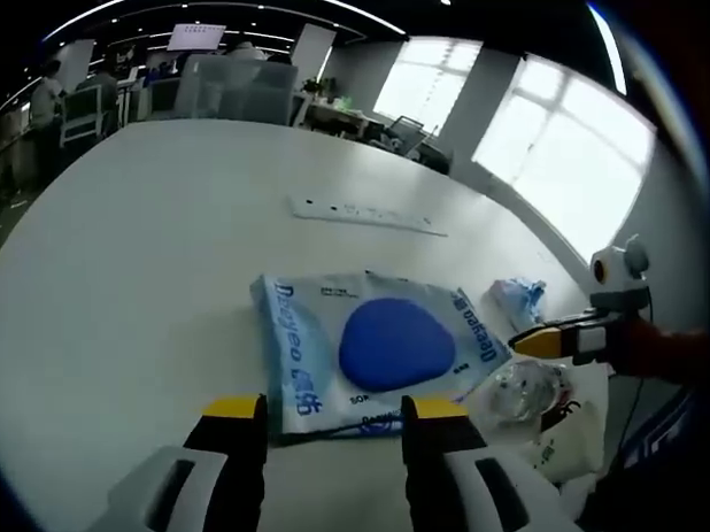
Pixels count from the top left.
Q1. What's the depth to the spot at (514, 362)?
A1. ~8.3 in

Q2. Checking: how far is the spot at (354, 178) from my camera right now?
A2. ~16.3 in

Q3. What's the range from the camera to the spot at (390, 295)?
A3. ~7.9 in

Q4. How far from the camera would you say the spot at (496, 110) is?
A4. ~72.0 in

